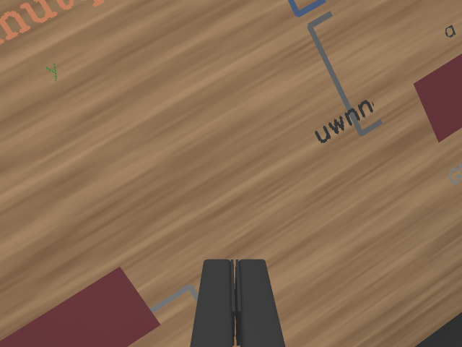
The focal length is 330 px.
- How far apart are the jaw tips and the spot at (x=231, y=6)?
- ~101 millimetres.
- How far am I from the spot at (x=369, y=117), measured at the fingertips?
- ~92 millimetres.
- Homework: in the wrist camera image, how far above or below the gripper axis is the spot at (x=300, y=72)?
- Up 48 millimetres.
